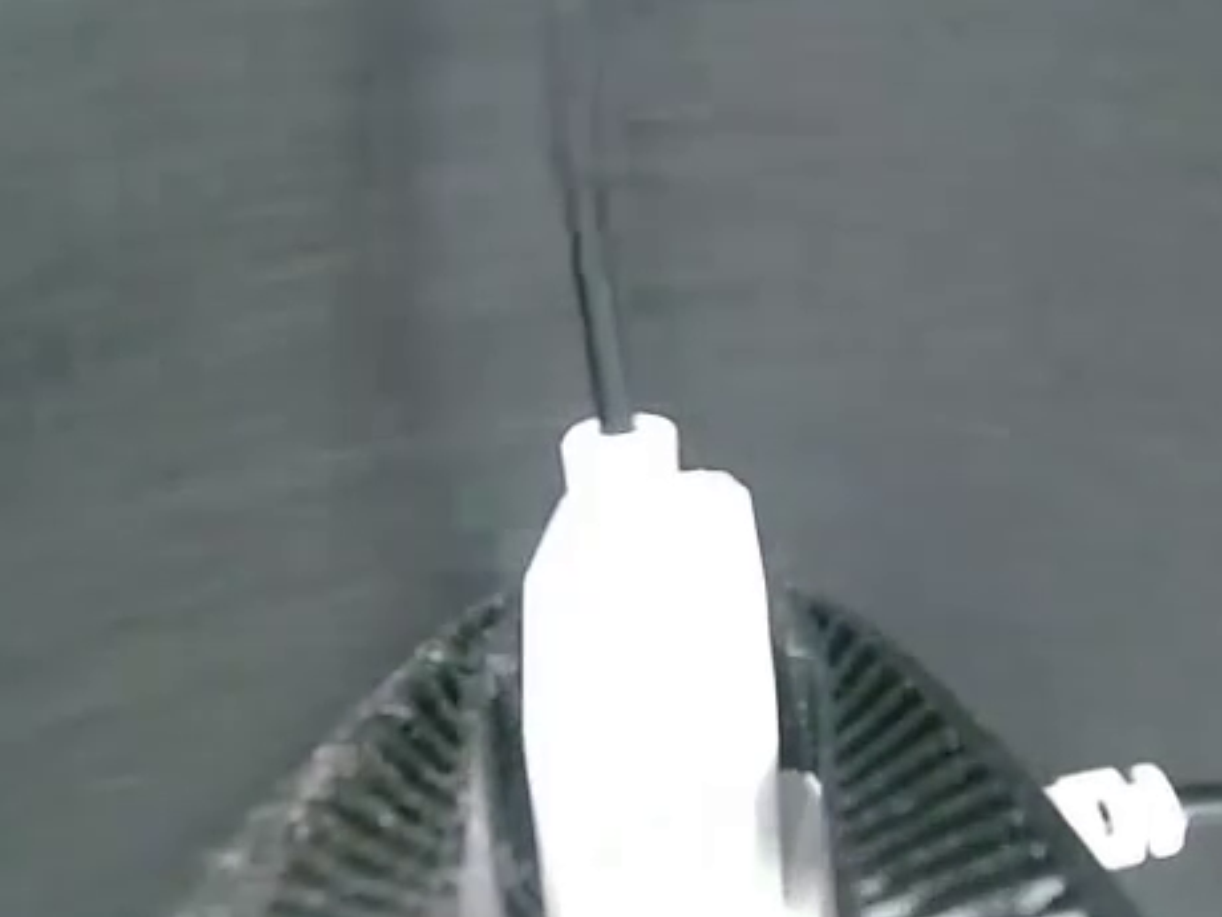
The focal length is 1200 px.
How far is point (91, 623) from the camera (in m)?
0.131
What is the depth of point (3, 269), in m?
0.125
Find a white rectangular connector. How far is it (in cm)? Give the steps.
Location: (652, 729)
Opposite edges: (525, 747), (777, 736)
Apparent size = √((777 - 525)² + (747 - 736)²) = 252 px
True size ≈ 2.4 cm
Depth = focal length × true size / apparent size = 1200 × 2.4 / 252 = 11.4 cm
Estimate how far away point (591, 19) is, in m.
0.146
